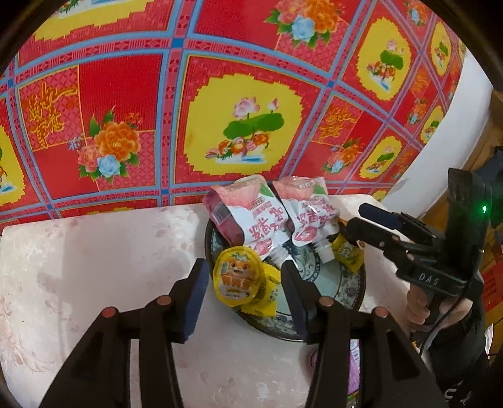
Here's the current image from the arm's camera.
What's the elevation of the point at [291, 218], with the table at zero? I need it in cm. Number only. 3.0
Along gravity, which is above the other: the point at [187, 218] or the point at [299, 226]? point at [299, 226]
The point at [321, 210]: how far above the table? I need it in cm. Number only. 3.8
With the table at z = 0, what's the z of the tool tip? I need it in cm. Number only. 3.6
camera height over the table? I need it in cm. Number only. 15.2
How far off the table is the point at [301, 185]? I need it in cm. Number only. 4.1
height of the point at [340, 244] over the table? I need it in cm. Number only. 2.0
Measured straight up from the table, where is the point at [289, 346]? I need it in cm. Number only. 0.0
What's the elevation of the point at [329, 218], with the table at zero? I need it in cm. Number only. 3.3
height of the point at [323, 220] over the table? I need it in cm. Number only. 3.1
